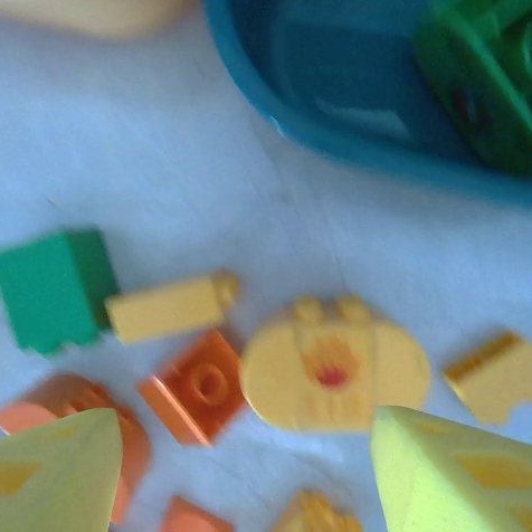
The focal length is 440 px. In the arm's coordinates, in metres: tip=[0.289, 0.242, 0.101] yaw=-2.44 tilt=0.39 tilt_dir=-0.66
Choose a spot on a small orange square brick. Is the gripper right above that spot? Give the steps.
Small orange square brick: at (203, 386)
Spot straight below the gripper: (257, 355)
Offset right in the image ≈ -0.021 m
Offset up in the image ≈ -0.015 m
Image right, in the arm's axes = (cos(yaw), sin(yaw)) = (cos(-2.44), sin(-2.44)) = (-0.764, -0.645)
Image up, in the arm's axes = (-sin(yaw), cos(yaw)) = (0.645, -0.764)
Move = offset right × image right + offset up × image up = -0.021 × (-0.764, -0.645) + (-0.015) × (0.645, -0.764) = (0.006, 0.025) m
New position = tip + move = (0.289, 0.242) + (0.006, 0.025) = (0.295, 0.267) m
Distance to move = √(0.006² + 0.025²) = 0.026 m
Lined up (within 0.02 m)? 0.026 ≥ 0.02, so no
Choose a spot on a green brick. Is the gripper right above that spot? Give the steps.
Green brick: at (522, 73)
Spot straight below the gripper: (257, 355)
Offset right in the image ≈ 0.075 m
Offset up in the image ≈ 0.086 m
Image right, in the arm's axes = (cos(yaw), sin(yaw)) = (cos(-2.44), sin(-2.44)) = (-0.764, -0.645)
Image up, in the arm's axes = (-sin(yaw), cos(yaw)) = (0.645, -0.764)
Move = offset right × image right + offset up × image up = 0.075 × (-0.764, -0.645) + 0.086 × (0.645, -0.764) = (-0.002, -0.114) m
New position = tip + move = (0.289, 0.242) + (-0.002, -0.114) = (0.287, 0.128) m
Distance to move = √((-0.002)² + (-0.114)²) = 0.114 m
Lined up (within 0.02 m)? 0.114 ≥ 0.02, so no
